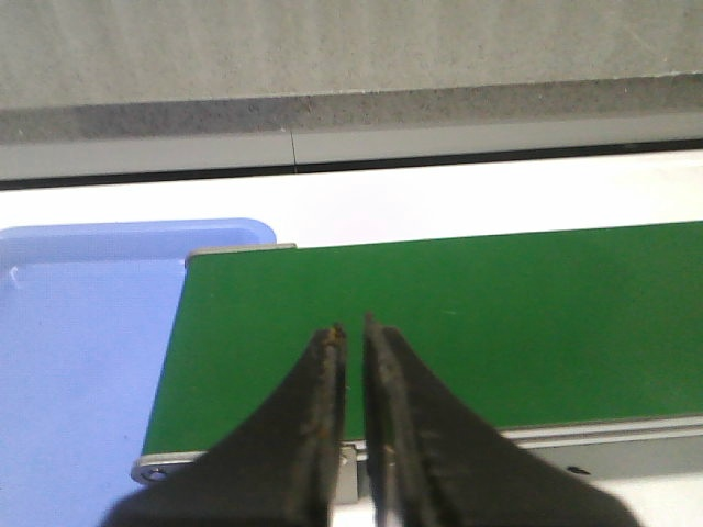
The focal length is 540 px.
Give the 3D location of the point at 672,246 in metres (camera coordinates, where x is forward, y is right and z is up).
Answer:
(0.374, 0.221, -0.005)

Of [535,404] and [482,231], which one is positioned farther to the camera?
[482,231]

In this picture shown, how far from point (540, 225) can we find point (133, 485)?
379mm

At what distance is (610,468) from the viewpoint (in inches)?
12.67

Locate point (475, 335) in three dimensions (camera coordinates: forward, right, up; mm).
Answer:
(325, 74, -58)

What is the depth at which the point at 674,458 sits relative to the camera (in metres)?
0.310

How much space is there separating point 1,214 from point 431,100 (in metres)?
0.435

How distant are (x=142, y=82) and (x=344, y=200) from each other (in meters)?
0.230

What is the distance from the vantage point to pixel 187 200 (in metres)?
0.543

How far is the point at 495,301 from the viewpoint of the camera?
345 millimetres

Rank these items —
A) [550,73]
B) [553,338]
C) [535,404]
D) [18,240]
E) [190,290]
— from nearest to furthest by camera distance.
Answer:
[535,404], [553,338], [190,290], [18,240], [550,73]

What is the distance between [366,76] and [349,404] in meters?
0.340

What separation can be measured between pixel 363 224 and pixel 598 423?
0.891ft

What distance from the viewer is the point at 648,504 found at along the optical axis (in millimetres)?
312

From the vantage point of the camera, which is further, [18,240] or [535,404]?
[18,240]

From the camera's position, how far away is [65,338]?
416mm

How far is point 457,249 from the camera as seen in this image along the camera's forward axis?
1.246ft

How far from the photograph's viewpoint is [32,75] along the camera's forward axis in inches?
21.90

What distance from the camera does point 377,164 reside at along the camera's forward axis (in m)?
0.575

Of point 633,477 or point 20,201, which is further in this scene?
point 20,201

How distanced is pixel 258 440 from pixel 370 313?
27.1 cm

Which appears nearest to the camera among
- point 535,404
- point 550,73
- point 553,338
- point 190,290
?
point 535,404

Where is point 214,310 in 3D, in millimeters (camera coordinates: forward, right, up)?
(349, -89, -46)
